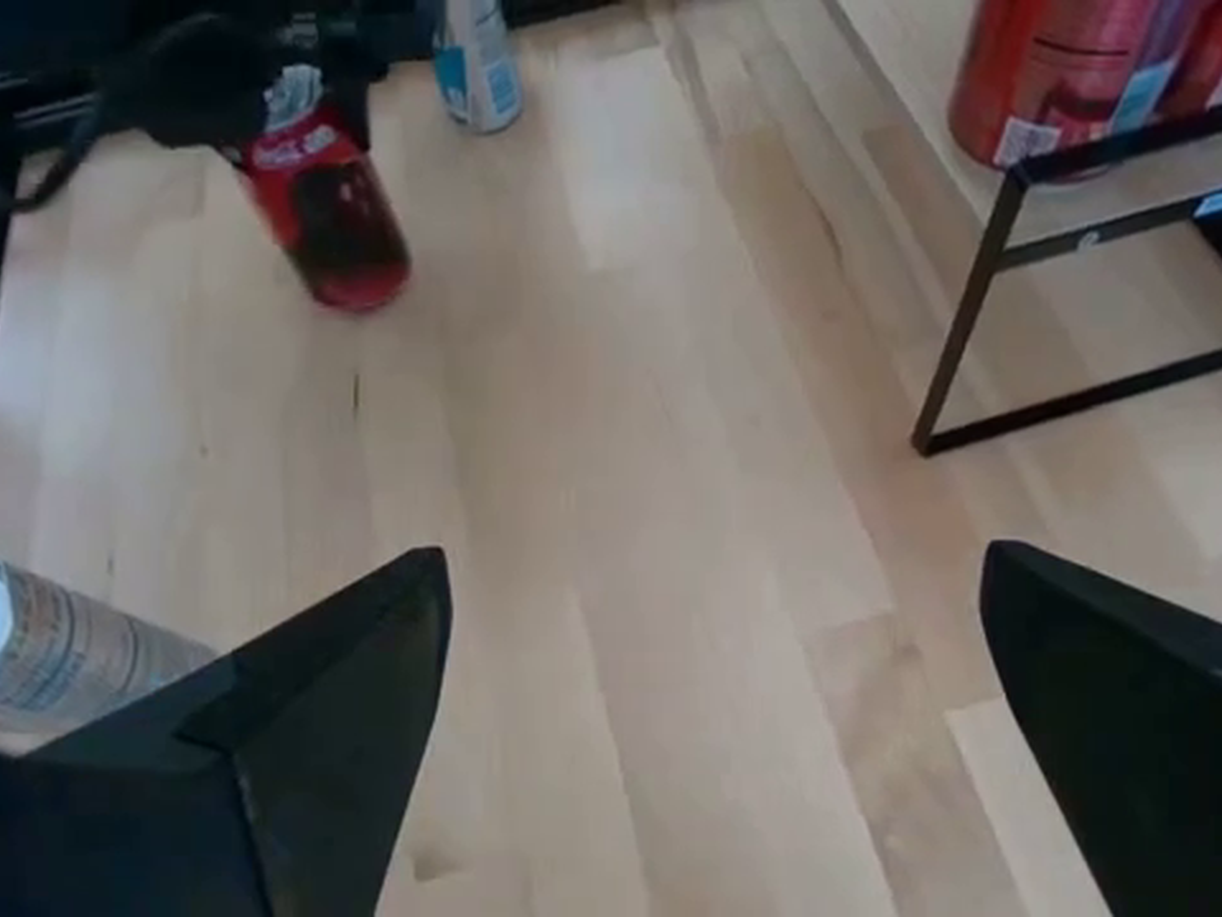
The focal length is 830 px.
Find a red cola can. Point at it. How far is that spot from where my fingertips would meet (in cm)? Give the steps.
Where the fingertips would meet: pixel (715, 598), depth ~ 10.9 cm
Red cola can: pixel (314, 187), depth ~ 40.9 cm
Ahead = object depth - fingertip depth = 40.9 - 10.9 = 30.0 cm
Right of the fingertips ~ -16.9 cm
Down from the fingertips ~ -15.2 cm
Total distance = sqrt(ahead**2 + right**2 + down**2) = sqrt(30.0**2 + (-16.9)**2 + (-15.2)**2) = 37.6 cm
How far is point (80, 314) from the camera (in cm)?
52.1
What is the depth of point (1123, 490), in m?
0.393
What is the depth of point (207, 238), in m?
0.541
